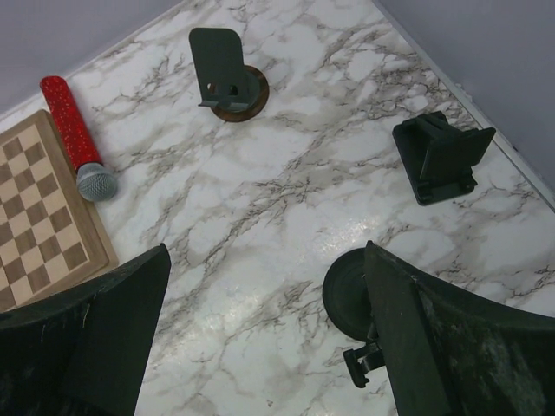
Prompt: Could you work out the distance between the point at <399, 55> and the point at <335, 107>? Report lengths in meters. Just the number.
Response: 0.120

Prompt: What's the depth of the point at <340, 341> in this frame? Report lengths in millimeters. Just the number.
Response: 411

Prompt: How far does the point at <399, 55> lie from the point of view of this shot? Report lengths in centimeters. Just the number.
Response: 48.4

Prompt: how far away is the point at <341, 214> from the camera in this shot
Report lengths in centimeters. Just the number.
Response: 44.6

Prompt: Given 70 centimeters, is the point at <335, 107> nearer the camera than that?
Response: Yes

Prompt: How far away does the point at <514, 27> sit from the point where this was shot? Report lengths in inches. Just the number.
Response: 14.3

